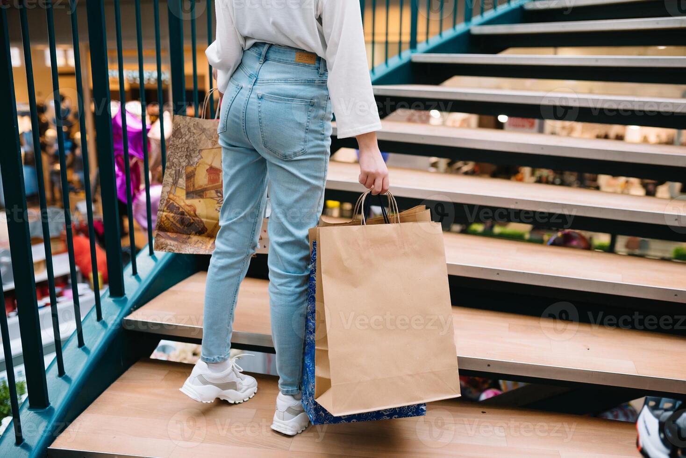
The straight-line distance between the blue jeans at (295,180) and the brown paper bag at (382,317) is 1.4 ft.
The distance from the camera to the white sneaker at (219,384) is 7.4 ft.
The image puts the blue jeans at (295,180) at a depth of 6.6 ft.
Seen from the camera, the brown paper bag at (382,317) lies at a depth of 6.4 ft.
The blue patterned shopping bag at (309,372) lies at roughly 6.8 ft from the camera.
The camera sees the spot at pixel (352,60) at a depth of 6.3 ft.
